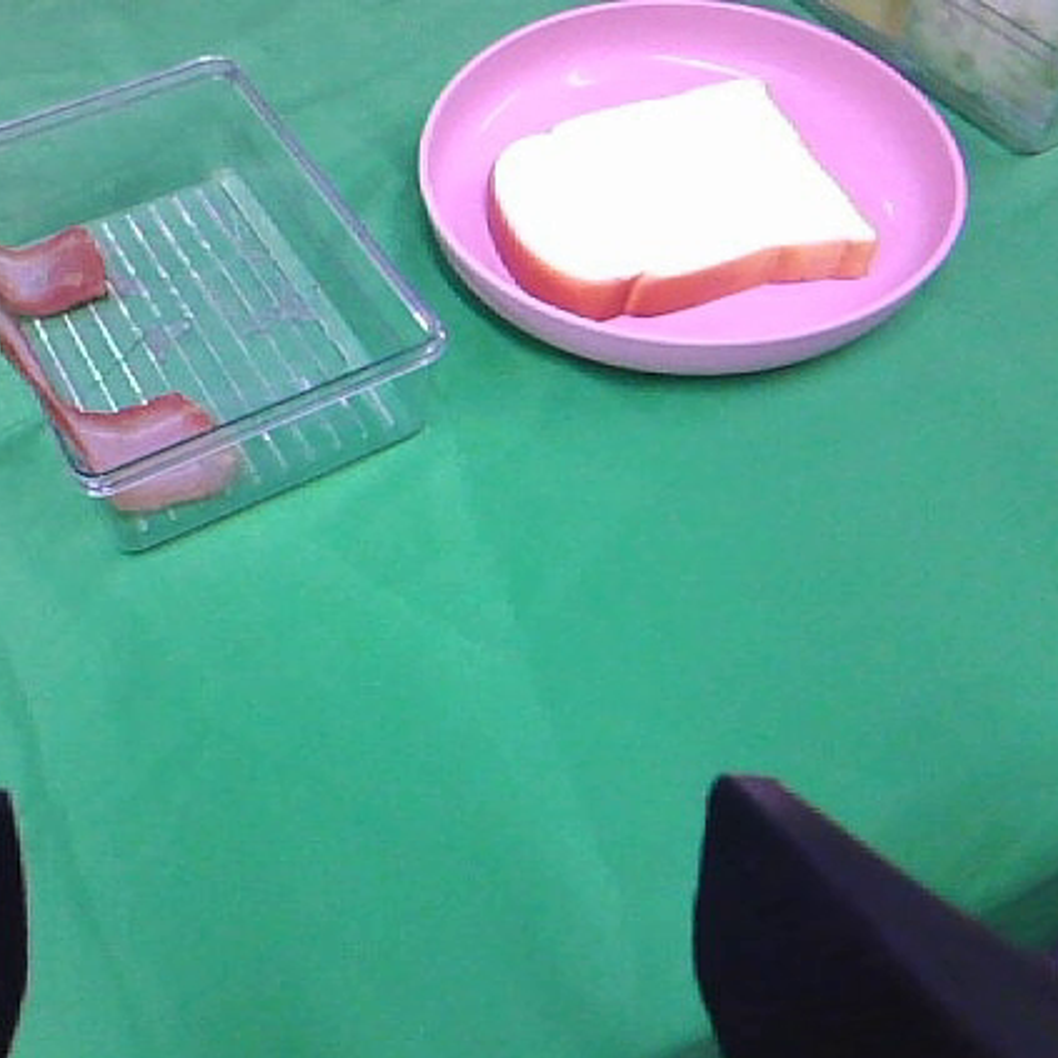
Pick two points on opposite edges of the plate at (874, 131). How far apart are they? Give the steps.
True span ≈ 20.7 cm
Edges: (421, 187), (966, 187)
Span in the image = 966 − 421 = 545 px
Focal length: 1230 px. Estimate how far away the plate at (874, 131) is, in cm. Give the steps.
Distance from the camera = focal length × true span / span in the image = 1230 × 20.7 / 545 = 46.7 cm
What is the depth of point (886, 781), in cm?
37.1
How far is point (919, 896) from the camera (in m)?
0.094
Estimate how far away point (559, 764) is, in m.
0.378
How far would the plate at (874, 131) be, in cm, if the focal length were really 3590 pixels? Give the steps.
Distance from the camera = focal length × true span / span in the image = 3590 × 20.7 / 545 = 136.4 cm
